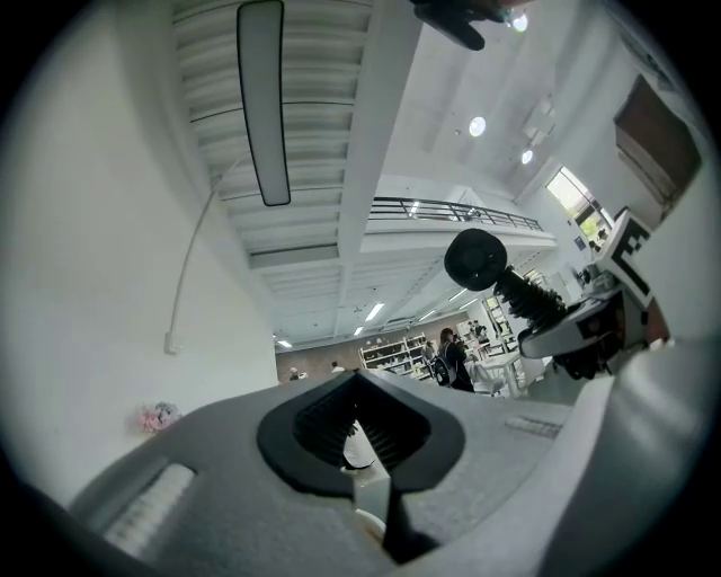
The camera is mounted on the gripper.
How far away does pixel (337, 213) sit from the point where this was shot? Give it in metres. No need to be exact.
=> Roughly 1.75 metres
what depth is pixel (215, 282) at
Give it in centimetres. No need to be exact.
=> Roughly 109 centimetres
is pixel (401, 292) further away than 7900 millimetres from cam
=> Nope
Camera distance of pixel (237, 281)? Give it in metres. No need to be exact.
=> Roughly 1.51 metres
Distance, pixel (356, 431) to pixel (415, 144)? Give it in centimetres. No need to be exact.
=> Roughly 600 centimetres
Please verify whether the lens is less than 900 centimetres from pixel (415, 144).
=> Yep
